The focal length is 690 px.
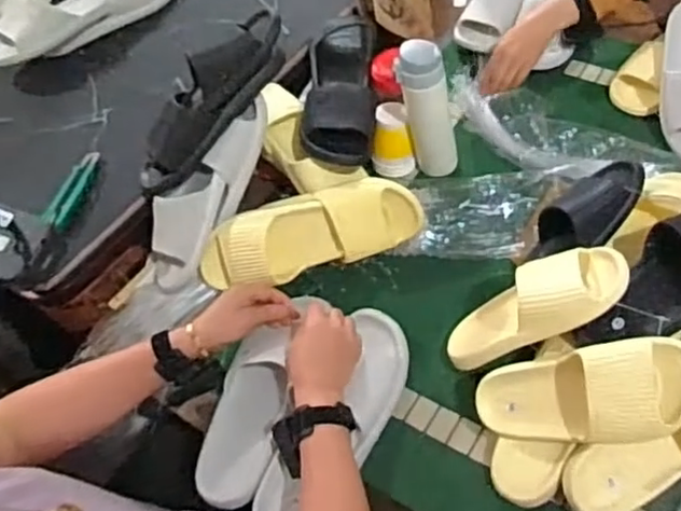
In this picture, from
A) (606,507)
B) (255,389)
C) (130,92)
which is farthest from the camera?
(130,92)

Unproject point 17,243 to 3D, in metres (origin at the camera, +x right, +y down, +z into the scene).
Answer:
(-0.211, -0.010, 0.518)

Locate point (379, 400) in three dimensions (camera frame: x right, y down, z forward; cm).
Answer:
(5.0, 17.1, 83.6)

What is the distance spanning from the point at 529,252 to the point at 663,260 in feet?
0.668

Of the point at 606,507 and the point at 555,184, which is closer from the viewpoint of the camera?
the point at 606,507

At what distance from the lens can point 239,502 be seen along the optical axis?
0.837 meters

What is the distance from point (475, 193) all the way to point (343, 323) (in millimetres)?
290

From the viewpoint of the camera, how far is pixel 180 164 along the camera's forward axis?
984mm

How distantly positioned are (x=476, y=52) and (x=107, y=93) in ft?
1.938

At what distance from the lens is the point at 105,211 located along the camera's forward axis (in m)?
1.032

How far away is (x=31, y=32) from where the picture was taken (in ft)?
3.865

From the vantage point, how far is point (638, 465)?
70.2 cm

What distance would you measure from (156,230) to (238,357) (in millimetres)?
224

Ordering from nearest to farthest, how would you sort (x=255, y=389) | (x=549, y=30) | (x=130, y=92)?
(x=255, y=389), (x=549, y=30), (x=130, y=92)

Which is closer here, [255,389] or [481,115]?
[255,389]

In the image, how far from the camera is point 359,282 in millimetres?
970

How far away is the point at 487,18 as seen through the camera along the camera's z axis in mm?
1144

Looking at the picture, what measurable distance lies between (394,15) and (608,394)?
0.654 metres

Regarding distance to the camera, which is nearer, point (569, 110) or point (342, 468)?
point (342, 468)

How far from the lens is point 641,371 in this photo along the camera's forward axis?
66.4cm

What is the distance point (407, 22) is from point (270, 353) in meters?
0.523

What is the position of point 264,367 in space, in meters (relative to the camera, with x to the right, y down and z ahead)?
(-0.087, 0.135, 0.892)

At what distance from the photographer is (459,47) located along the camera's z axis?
118.7 centimetres
